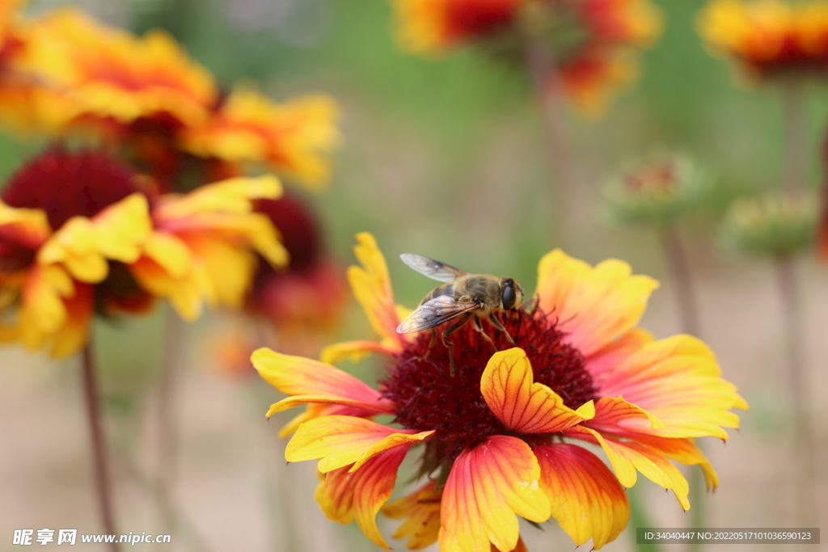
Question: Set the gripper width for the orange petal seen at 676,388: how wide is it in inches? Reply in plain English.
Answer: My estimate is 0.5 in.

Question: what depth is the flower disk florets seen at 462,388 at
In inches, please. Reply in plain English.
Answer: Around 4.8 in.

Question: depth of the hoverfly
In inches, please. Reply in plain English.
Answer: I'd estimate 5.1 in.

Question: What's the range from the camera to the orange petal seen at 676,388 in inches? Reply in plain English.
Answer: Depth: 4.9 in.

